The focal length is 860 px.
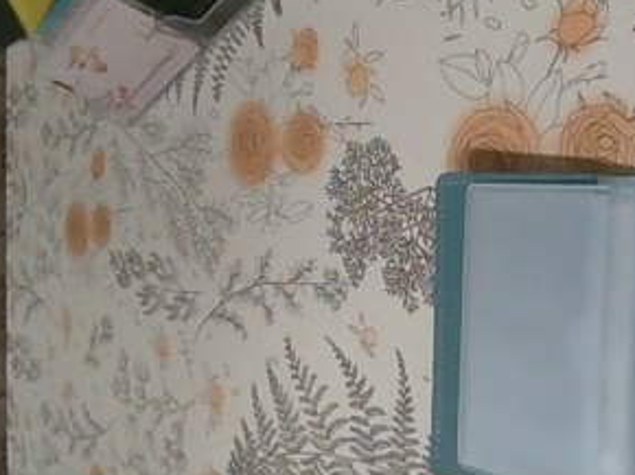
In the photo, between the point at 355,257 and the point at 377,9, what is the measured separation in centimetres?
9.8

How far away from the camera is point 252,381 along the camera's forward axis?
408 millimetres

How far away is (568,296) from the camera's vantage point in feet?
0.836

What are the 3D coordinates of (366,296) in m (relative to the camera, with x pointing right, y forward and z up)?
(0.020, 0.342, -0.023)

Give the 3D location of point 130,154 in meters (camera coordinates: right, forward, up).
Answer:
(-0.110, 0.505, 0.049)

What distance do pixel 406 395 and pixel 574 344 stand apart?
88 millimetres

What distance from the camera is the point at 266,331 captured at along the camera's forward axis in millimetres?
399

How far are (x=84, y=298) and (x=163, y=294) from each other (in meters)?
0.110

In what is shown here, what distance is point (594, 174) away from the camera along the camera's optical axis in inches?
10.13

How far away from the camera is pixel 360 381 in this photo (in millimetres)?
346

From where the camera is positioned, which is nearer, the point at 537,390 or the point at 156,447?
the point at 537,390

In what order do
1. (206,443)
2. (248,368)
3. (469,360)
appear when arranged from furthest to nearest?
1. (206,443)
2. (248,368)
3. (469,360)

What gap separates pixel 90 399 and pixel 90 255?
0.094 m

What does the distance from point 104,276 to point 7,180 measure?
0.639 feet

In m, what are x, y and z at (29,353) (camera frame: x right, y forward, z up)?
(-0.217, 0.650, -0.087)

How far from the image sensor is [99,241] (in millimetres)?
542

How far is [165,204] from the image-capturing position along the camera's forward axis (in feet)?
1.547

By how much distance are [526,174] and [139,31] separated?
22.9 cm

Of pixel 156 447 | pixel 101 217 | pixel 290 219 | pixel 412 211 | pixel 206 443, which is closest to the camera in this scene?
pixel 412 211

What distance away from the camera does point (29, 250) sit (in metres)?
0.645

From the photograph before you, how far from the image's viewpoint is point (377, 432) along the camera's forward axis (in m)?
0.339

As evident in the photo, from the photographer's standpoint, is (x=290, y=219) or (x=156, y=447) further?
(x=156, y=447)

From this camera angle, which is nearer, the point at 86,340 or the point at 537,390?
the point at 537,390
